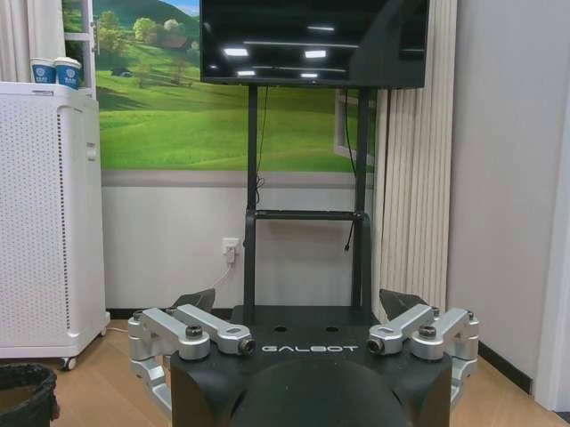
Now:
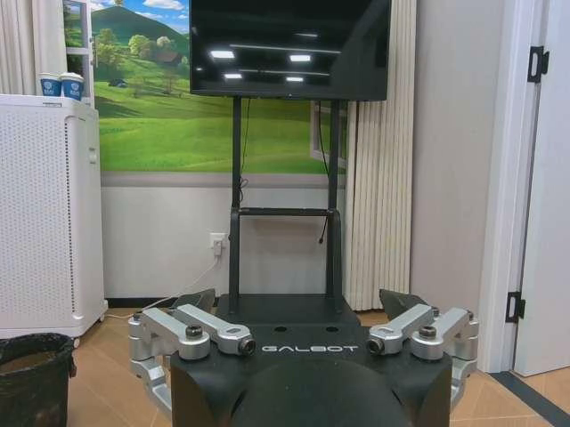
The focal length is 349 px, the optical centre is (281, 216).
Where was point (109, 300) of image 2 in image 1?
[111, 311]
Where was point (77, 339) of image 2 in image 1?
[72, 359]
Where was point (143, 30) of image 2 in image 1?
[149, 13]
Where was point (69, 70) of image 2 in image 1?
[65, 56]
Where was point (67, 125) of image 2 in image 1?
[60, 117]
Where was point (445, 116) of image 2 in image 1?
[495, 105]
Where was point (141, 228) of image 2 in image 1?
[147, 232]
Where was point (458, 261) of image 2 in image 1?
[511, 274]
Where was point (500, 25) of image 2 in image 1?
out of view
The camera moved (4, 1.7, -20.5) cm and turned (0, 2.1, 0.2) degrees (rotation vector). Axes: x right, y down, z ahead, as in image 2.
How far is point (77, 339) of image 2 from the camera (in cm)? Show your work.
Match in image 1: (72, 359)
Lens distortion: small
Corrected for the turn = (72, 359) rotated by (0, -2.1, -0.2) degrees = (55, 363)
Shift in y = 363 - 339 = 24 px
Pixels from centre = 363 - 216 = 147 px
Depth = (focal length · move down - pixels from centre · move ahead) / shift = (349 · 1.7 - 147 · (-20.5)) / 24 = (593.3 - (-3013.5)) / 24 = 3606.8 / 24 = 150.3 cm
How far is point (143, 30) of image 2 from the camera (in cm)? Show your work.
Match in image 1: (149, 13)
Lens distortion: small
Corrected for the turn = (149, 13) rotated by (0, -2.1, -0.2) degrees = (133, 10)
Shift in y = 10 - 30 = -20 px
Pixels from centre = 10 - 216 = -206 px
Depth = (focal length · move down - pixels from centre · move ahead) / shift = (349 · 1.7 - (-206) · (-20.5)) / (-20) = (593.3 - 4223) / (-20) = -3629.7 / (-20) = 181.5 cm
